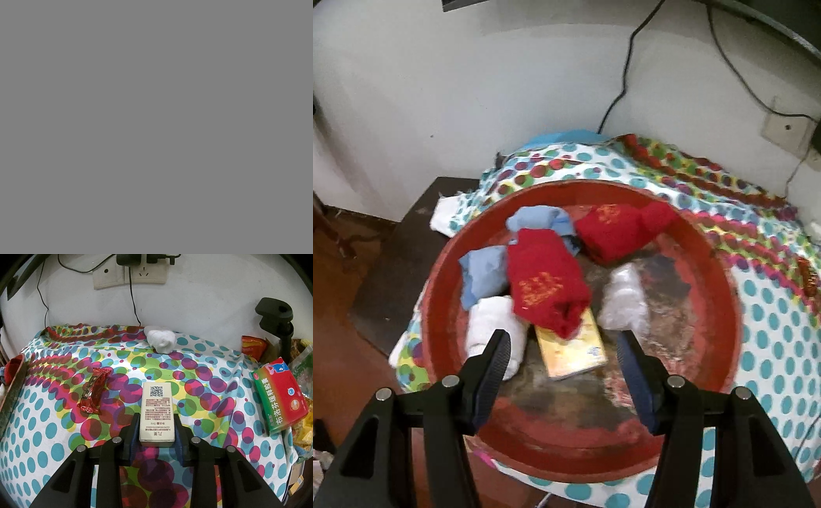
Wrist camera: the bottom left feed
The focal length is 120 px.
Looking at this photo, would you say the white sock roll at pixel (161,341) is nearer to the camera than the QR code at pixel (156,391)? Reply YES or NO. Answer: NO
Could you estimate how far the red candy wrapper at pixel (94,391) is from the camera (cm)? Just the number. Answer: 13.2
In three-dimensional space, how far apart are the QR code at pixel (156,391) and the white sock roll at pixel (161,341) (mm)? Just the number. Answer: 99
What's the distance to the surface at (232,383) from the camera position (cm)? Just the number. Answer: 14.6
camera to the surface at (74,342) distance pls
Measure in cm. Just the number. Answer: 24.1
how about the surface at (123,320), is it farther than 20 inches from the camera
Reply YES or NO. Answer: NO
